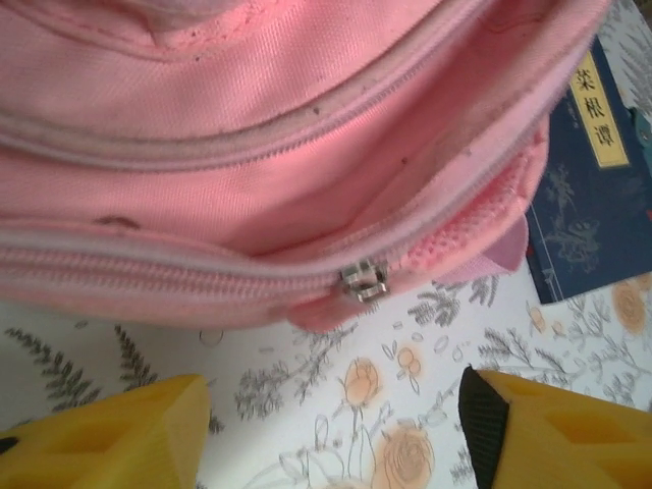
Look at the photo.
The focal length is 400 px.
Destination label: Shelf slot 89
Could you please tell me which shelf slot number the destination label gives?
Shelf slot 89.
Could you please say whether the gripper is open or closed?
The gripper is open, with a wide gap between its fingers.
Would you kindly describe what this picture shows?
A pink fabric bag with zippers lies on a floral-patterned surface beside a dark blue book with Chinese characters on its cover, with two yellow gripper fingers at the bottom edge.
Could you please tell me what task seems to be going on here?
The gripper seems to be approaching a pink zippered bag, perhaps to work its zipper.
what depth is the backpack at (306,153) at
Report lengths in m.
0.10 m
